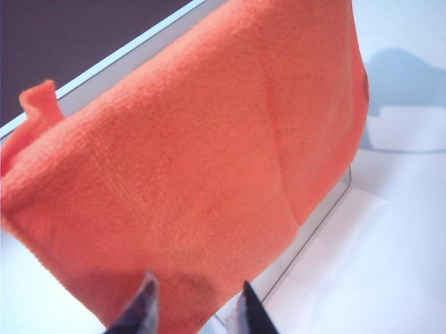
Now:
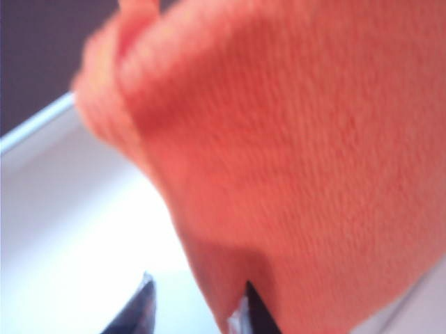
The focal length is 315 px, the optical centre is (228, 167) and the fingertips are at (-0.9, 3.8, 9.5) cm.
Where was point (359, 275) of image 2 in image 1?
[204, 272]
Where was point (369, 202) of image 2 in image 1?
[189, 228]
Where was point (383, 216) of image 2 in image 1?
[204, 234]
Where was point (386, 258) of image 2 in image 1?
[220, 259]
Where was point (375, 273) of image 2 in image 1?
[216, 270]
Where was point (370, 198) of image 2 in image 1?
[189, 226]
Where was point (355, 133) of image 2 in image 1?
[163, 192]
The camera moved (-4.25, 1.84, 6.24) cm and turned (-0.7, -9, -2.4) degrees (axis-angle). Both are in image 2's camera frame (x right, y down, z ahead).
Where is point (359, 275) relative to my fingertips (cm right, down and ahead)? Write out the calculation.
Match in image 1: (204, 272)
Lens distortion: small
With the camera's turn undone = (204, 272) rotated by (0.7, 9, 2.4) degrees = (249, 268)
Disparity in x = 249 - 359 = -110 px
Pixels from centre = 249 - 228 = 21 px
Depth = (focal length × move right - pixels from centre × move ahead) / disparity = (315 × (-4.25) - 21 × 6.24) / (-110) = (-1338.75 - 131.04) / (-110) = -1469.79 / (-110) = 13.4 cm
Right of the camera = (x - centre x) × depth / focal length = (359 - 228) × 13.4 / 315 = 5.6 cm
Down from the camera = (y - centre y) × depth / focal length = (275 - 167) × 13.4 / 315 = 4.6 cm
From the fingertips = (right, down, depth) - fingertips = (5.6, 4.6, 13.4) - (-0.9, 3.8, 9.5) = (6.5, 0.8, 3.9) cm
Would the fingertips close on that exact spot? no
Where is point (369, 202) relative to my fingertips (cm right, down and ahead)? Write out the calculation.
Match in image 1: (189, 228)
Lens distortion: small
With the camera's turn undone = (189, 228) rotated by (0.7, 9, 2.4) degrees = (236, 223)
Disparity in x = 236 - 369 = -133 px
Pixels from centre = 236 - 228 = 8 px
Depth = (focal length × move right - pixels from centre × move ahead) / disparity = (315 × (-4.25) - 8 × 6.24) / (-133) = (-1338.75 - 49.92) / (-133) = -1388.67 / (-133) = 10.4 cm
Right of the camera = (x - centre x) × depth / focal length = (369 - 228) × 10.4 / 315 = 4.7 cm
Down from the camera = (y - centre y) × depth / focal length = (202 - 167) × 10.4 / 315 = 1.2 cm
From the fingertips = (right, down, depth) - fingertips = (4.7, 1.2, 10.4) - (-0.9, 3.8, 9.5) = (5.6, -2.6, 0.9) cm
Would the fingertips close on that exact spot? no
